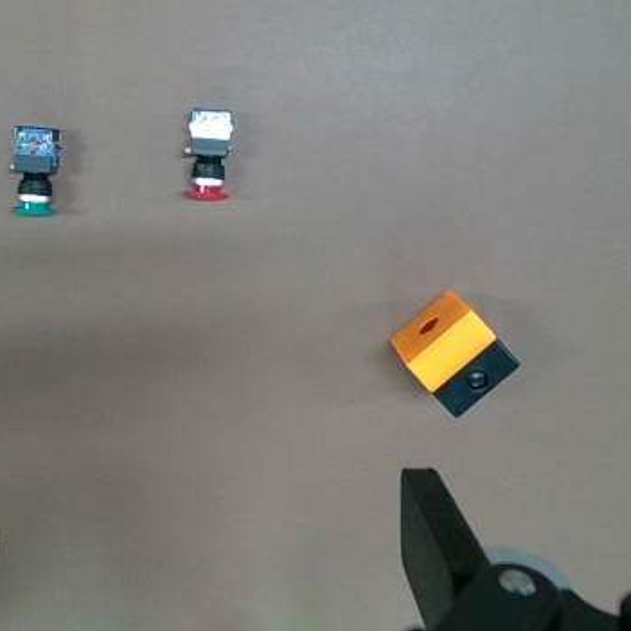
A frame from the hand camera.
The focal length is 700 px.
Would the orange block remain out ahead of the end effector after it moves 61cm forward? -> No
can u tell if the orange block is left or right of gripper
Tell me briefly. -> Going by the photo, right.
